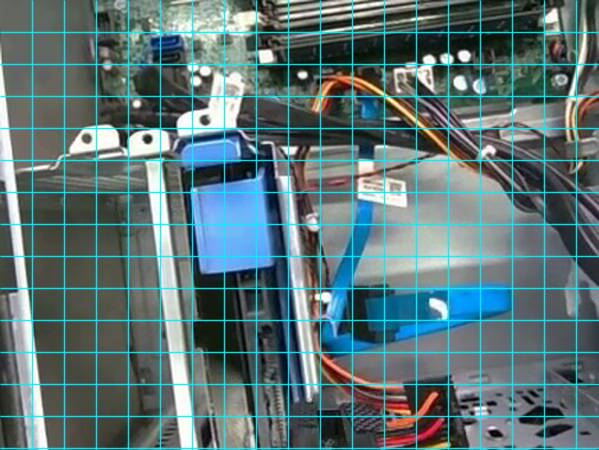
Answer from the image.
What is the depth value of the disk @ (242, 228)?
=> 18 cm
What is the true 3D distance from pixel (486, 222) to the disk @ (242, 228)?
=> 20 cm
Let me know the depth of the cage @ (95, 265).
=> 29 cm
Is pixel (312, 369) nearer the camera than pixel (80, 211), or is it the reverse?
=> Pixel (312, 369)
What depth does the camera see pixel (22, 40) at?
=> 23 cm
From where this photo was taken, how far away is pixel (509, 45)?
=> 31 cm
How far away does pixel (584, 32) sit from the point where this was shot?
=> 31 cm
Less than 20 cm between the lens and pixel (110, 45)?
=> No
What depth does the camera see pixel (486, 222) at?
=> 33 cm
